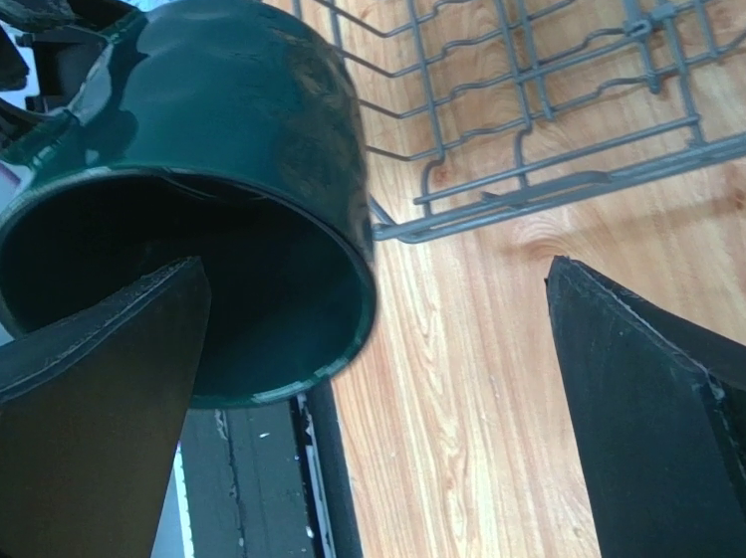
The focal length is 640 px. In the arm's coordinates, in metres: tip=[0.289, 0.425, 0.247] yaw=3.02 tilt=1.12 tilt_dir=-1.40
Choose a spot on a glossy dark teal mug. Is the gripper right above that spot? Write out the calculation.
Glossy dark teal mug: pixel (198, 156)
Where the gripper would land: (375, 271)
Offset right in the image ~ -0.012 m
Offset up in the image ~ 0.021 m
Image right, in the arm's axes = (cos(yaw), sin(yaw)) = (cos(3.02), sin(3.02)) = (-0.993, 0.121)
Image up, in the arm's axes = (-sin(yaw), cos(yaw)) = (-0.121, -0.993)
Move = offset right * image right + offset up * image up = -0.012 * (-0.993, 0.121) + 0.021 * (-0.121, -0.993) = (0.009, -0.022) m
Target = tip + move = (0.289, 0.425) + (0.009, -0.022) = (0.298, 0.403) m
Length of the move = sqrt(0.009**2 + (-0.022)**2) = 0.024 m
Lined up (within 0.02 m)? 0.024 >= 0.02, so no
